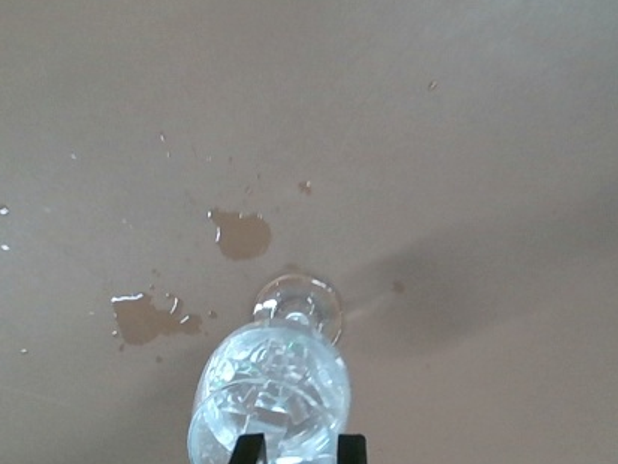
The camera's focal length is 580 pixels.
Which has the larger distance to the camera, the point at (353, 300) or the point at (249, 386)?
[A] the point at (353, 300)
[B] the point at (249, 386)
A
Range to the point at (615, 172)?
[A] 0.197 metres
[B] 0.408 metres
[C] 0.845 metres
B
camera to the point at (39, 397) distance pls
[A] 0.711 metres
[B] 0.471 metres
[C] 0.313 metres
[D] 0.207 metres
B
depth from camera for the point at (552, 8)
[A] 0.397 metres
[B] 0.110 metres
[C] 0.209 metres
A
